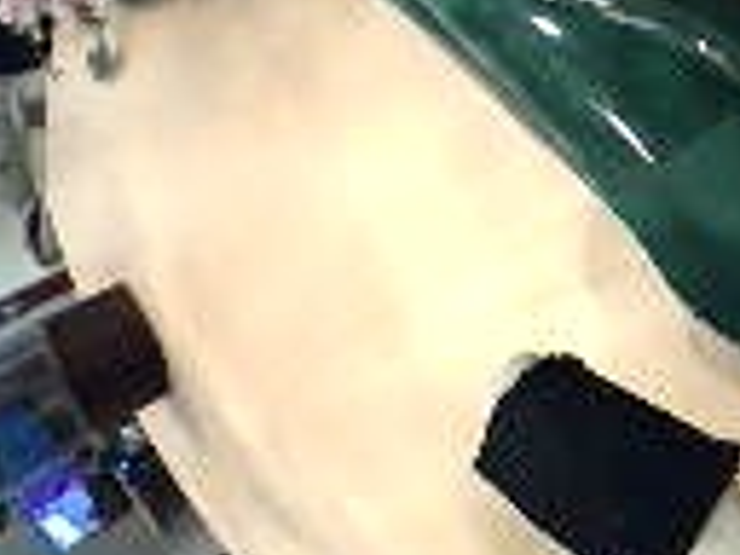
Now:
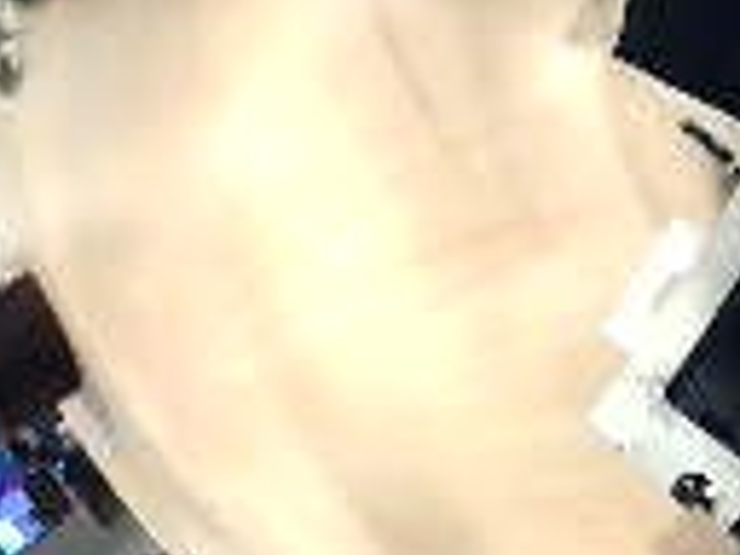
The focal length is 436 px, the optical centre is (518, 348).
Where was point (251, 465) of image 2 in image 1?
[355, 473]
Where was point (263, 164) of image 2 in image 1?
[410, 217]
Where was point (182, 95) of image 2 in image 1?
[325, 148]
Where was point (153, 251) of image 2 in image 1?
[280, 280]
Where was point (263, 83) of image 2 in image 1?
[413, 150]
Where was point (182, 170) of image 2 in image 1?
[322, 213]
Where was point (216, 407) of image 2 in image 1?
[328, 420]
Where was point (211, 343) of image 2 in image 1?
[334, 364]
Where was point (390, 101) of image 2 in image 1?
[534, 178]
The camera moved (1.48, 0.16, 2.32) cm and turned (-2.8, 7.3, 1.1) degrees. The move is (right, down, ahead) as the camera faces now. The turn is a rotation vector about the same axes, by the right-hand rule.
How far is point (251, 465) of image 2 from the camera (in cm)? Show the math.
In image 1: (355, 473)
Lens distortion: too large to triangulate
Estimated depth ≈ 17.8 cm
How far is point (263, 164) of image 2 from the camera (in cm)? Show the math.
In image 1: (410, 217)
Lens distortion: too large to triangulate
Estimated depth ≈ 9.2 cm
